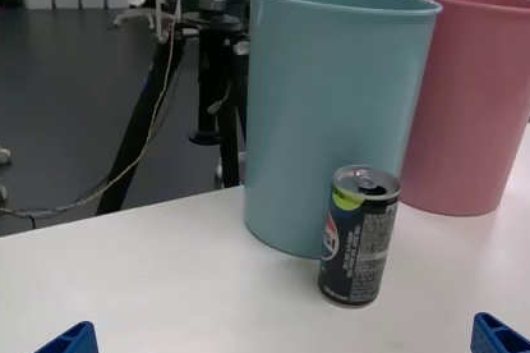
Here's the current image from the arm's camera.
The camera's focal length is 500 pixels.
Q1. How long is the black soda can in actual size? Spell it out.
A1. eleven centimetres

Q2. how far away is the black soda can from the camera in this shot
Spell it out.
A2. thirty-six centimetres

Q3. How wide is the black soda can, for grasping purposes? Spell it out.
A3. five centimetres

